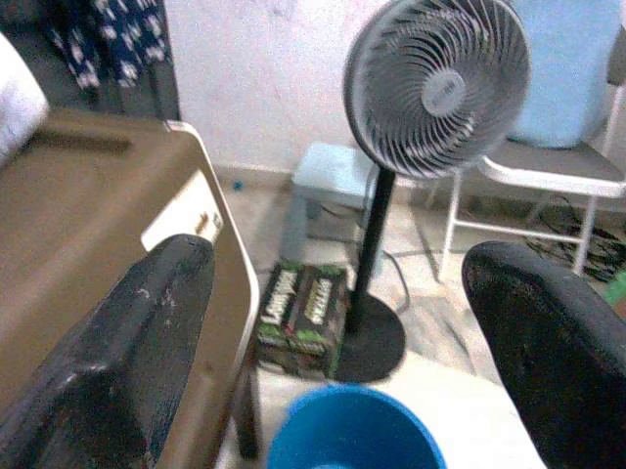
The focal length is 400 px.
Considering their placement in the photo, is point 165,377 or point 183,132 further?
point 183,132

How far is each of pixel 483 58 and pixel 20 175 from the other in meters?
0.560

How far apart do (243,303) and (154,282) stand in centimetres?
32.7

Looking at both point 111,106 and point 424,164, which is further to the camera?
point 111,106

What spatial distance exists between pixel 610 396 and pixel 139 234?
0.242 metres

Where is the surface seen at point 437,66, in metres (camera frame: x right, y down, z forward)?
(0.168, -0.228, 0.540)

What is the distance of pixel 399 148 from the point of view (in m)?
0.592

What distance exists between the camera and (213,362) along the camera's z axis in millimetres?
318

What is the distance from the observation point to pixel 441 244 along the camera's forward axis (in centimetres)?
135.0

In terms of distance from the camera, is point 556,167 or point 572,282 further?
point 556,167

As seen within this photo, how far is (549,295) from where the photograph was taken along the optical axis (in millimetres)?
69

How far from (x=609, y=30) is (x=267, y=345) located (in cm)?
116.5

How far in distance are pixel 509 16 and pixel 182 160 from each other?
0.479 m

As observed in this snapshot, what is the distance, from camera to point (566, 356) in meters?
0.063

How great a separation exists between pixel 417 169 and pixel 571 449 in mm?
567

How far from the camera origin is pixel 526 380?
7.5 centimetres

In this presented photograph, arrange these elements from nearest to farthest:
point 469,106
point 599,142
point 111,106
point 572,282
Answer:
point 572,282 < point 469,106 < point 111,106 < point 599,142

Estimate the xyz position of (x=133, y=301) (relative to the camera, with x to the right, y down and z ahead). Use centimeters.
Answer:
(-2.9, 1.1, 6.4)

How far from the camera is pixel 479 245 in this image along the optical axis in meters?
0.097

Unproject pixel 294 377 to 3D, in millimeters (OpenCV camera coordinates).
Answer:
(-45, 332, 921)

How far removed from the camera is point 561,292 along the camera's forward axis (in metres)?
0.068

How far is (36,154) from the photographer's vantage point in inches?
11.79

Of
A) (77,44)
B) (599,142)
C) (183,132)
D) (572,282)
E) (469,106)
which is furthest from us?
(599,142)
